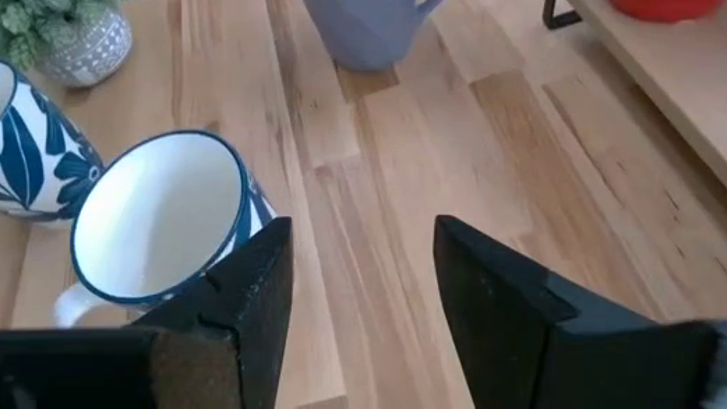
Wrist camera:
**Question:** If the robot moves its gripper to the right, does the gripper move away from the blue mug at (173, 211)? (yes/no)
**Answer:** Yes.

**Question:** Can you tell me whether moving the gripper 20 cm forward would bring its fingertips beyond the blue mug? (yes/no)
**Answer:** Yes.

